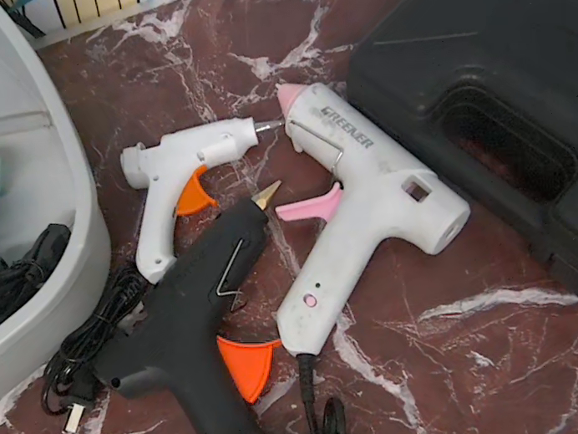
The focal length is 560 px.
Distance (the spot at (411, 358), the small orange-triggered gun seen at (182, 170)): 20.5 cm
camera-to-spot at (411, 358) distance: 35.9 cm
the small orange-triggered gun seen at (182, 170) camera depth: 41.8 cm
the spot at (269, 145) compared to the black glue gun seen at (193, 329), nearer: the black glue gun seen at (193, 329)
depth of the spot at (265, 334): 38.0 cm
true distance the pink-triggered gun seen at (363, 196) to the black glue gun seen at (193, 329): 13.7 cm
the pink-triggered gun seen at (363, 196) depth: 37.4 cm
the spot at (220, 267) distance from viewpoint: 36.9 cm
